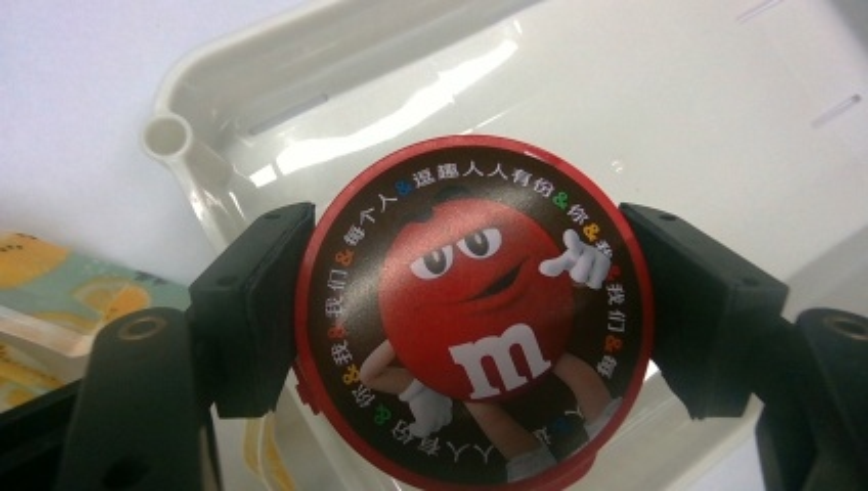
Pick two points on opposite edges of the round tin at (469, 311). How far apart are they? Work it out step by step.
Real span ≈ 6.0 cm
Opposite edges: (297, 311), (649, 311)
Span in the image = 649 − 297 = 352 px
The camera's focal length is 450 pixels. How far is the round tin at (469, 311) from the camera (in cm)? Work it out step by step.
Depth = focal length × real span / span in the image = 450 × 6.0 / 352 = 7.7 cm
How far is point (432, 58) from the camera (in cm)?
19.7
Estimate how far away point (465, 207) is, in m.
0.077
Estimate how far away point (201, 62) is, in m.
0.148
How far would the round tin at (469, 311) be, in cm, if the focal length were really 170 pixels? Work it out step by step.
Depth = focal length × real span / span in the image = 170 × 6.0 / 352 = 2.9 cm
